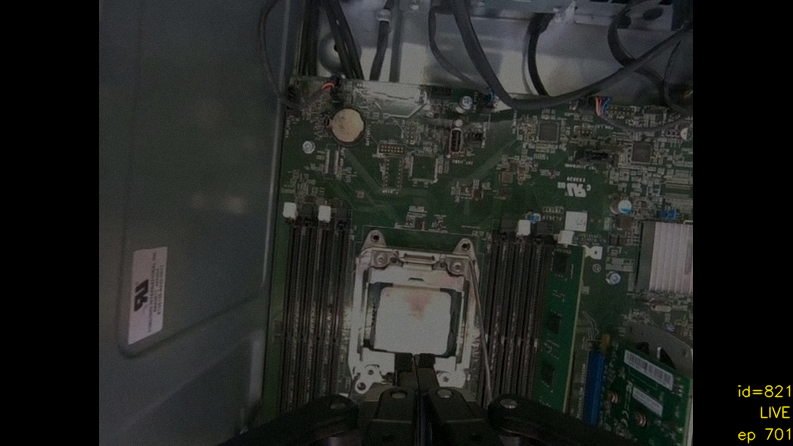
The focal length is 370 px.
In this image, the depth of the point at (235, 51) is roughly 6.5 inches.
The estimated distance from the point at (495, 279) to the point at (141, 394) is 7.1 inches.
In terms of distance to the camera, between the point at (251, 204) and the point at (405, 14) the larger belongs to the point at (405, 14).
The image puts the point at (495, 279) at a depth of 8.8 inches.
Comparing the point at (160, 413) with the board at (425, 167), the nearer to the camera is the point at (160, 413).
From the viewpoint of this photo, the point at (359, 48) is 9.5 inches away.
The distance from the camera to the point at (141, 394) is 4.8 inches.
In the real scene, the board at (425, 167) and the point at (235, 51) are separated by 4.6 inches, point to point.
